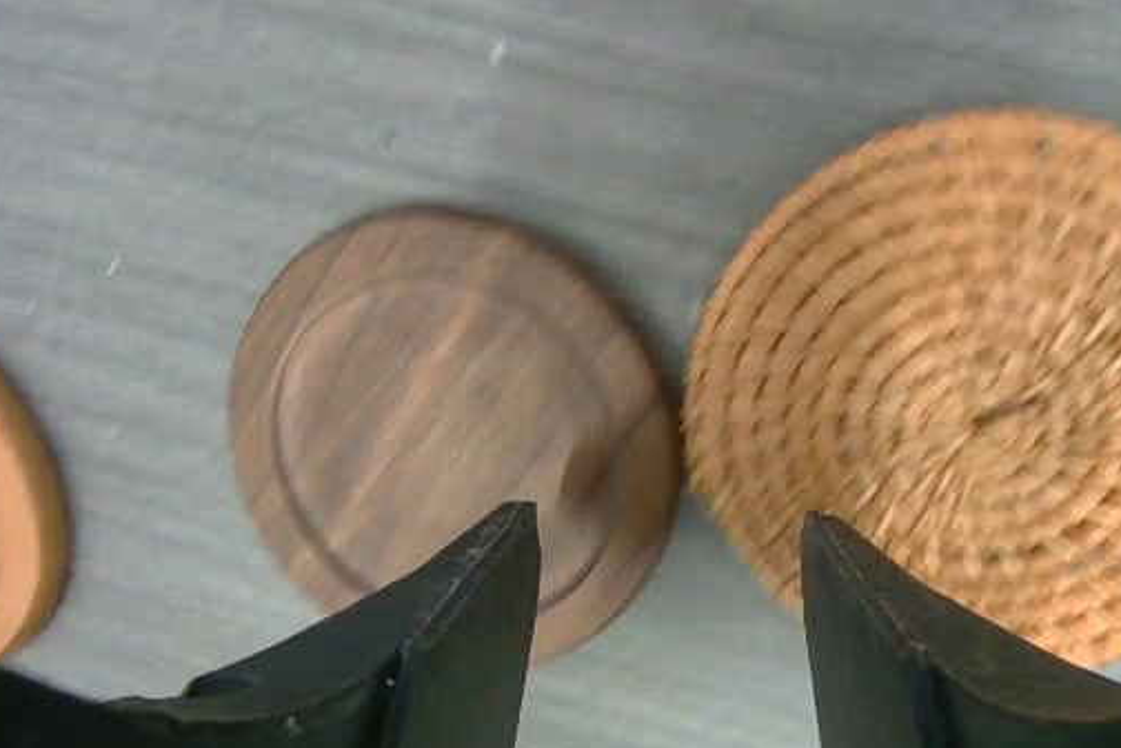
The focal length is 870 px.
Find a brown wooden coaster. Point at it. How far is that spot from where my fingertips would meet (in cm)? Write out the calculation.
Where the fingertips would meet: pixel (666, 524), depth ~ 14.9 cm
Brown wooden coaster: pixel (436, 367), depth ~ 16.0 cm
Forward = object depth - fingertip depth = 16.0 - 14.9 = 1.1 cm
Right of the fingertips ~ -4.3 cm
Down from the fingertips ~ -2.8 cm
Straight-line distance = sqrt(forward**2 + right**2 + down**2) = sqrt(1.1**2 + (-4.3)**2 + (-2.8)**2) = 5.2 cm
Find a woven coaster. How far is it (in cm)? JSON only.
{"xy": [1006, 345], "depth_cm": 14.1}
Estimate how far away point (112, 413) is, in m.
0.18
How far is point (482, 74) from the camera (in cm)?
15.0
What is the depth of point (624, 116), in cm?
14.8
